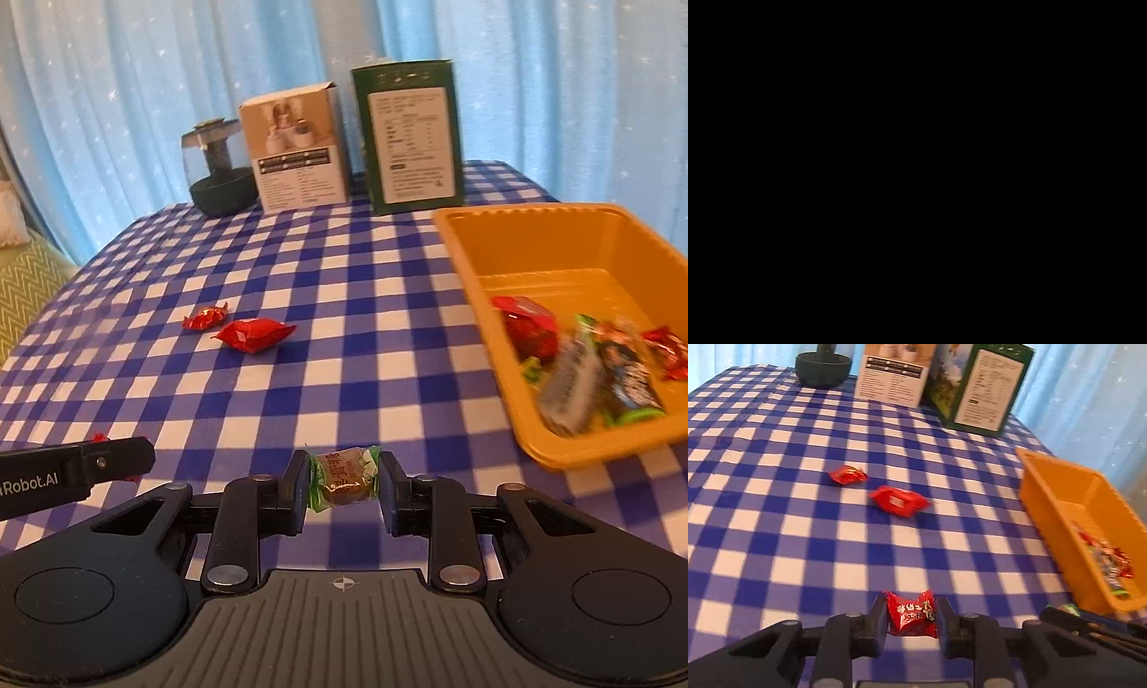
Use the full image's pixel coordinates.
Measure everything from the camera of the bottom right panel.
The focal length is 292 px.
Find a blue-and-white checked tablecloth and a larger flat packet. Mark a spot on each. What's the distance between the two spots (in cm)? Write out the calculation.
Blue-and-white checked tablecloth: at (738, 535), depth ≈ 24.3 cm
Larger flat packet: at (898, 501), depth ≈ 30.4 cm
Gap across the image ≈ 15.6 cm
Depth gap = 30.4 - 24.3 = 6.1 cm
Total distance = √(gap across the image² + depth gap²) = √(15.6² + 6.1²) = 16.8 cm
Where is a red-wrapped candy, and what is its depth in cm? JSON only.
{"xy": [912, 614], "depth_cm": 13.2}
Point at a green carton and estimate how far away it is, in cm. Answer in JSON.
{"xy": [980, 379], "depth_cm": 45.8}
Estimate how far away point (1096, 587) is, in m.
0.247
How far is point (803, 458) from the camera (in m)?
0.346
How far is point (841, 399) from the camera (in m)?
0.512
